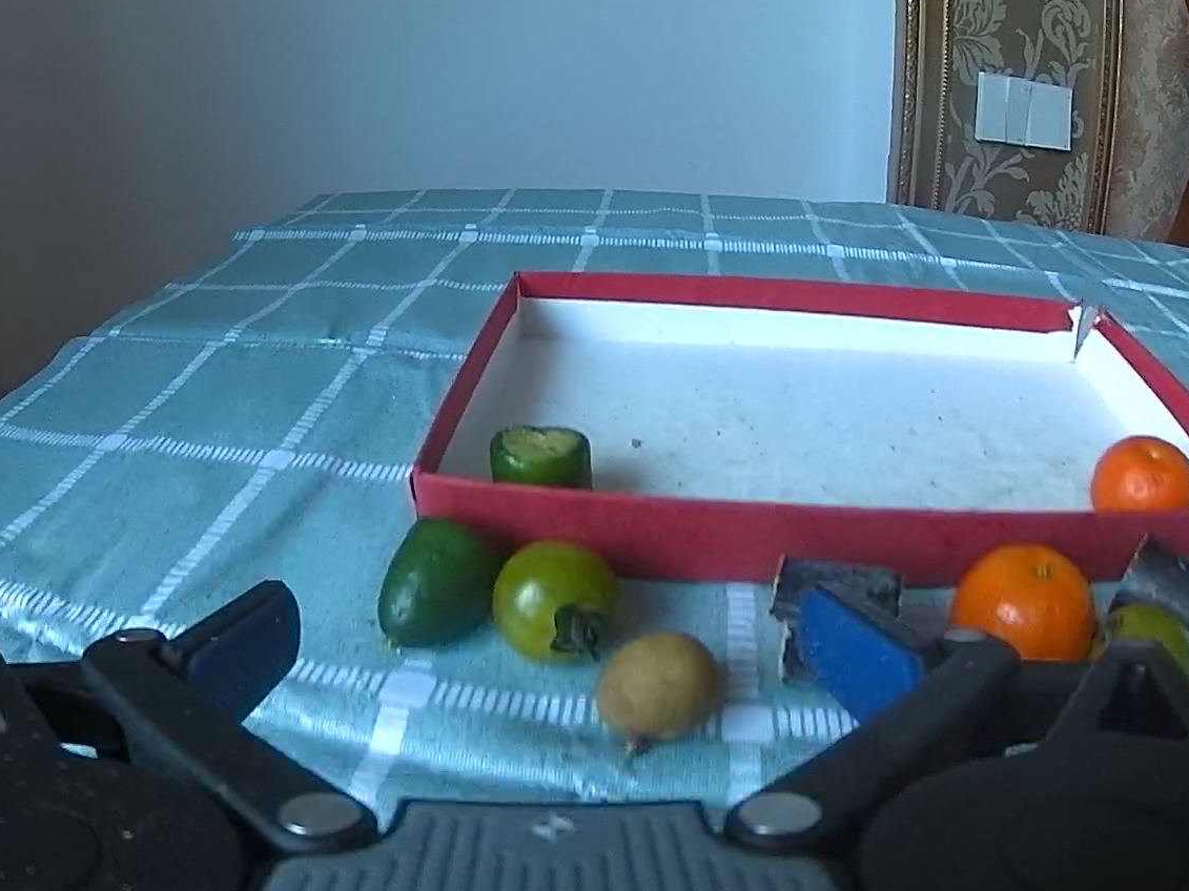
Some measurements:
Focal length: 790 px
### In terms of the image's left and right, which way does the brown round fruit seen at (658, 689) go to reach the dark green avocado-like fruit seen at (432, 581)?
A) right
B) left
B) left

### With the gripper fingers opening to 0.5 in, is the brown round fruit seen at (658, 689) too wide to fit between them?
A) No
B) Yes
B) Yes

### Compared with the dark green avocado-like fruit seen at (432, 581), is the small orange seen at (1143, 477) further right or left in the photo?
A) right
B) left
A) right

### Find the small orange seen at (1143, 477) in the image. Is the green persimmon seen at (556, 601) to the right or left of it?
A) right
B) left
B) left

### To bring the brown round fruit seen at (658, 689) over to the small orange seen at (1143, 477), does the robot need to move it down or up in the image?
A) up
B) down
A) up

